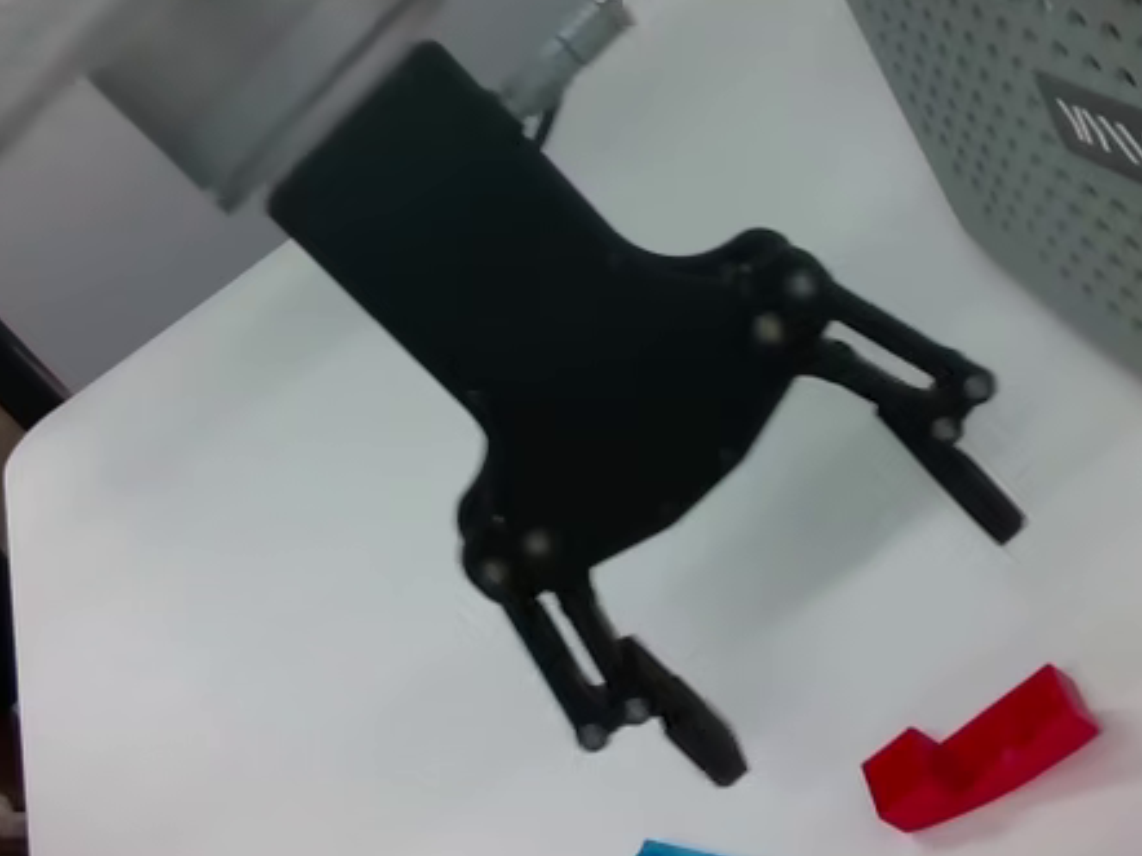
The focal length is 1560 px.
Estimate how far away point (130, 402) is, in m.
0.701
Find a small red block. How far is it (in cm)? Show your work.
Location: (921, 782)
Opposite edges: (873, 802), (1084, 704)
Apparent span = sqrt((1084 - 873)^2 + (802 - 704)^2) = 233 px
Physical span ≈ 5.0 cm
Distance from the camera = focal length * physical span / apparent span = 1560 * 5.0 / 233 = 33.5 cm
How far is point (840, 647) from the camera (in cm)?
39.1
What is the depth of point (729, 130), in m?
0.599
